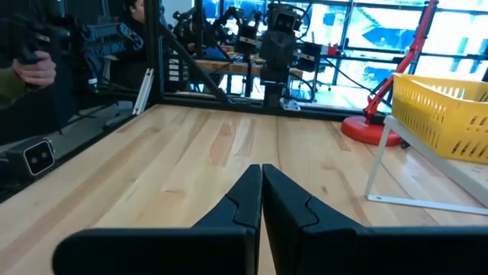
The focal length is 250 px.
**Question:** Horizontal and vertical move so the jaws point at the small yellow slotted plastic basket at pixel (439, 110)?
(a) 16.5 centimeters to the right, then 0.1 centimeters up
(b) 16.5 centimeters to the left, then 0.1 centimeters up
**Answer:** (a) 16.5 centimeters to the right, then 0.1 centimeters up

**Question:** Give the depth of the small yellow slotted plastic basket relative to the camera.
(a) 118.0 centimeters
(b) 67.4 centimeters
(c) 22.0 centimeters
(d) 38.5 centimeters
**Answer:** (c) 22.0 centimeters

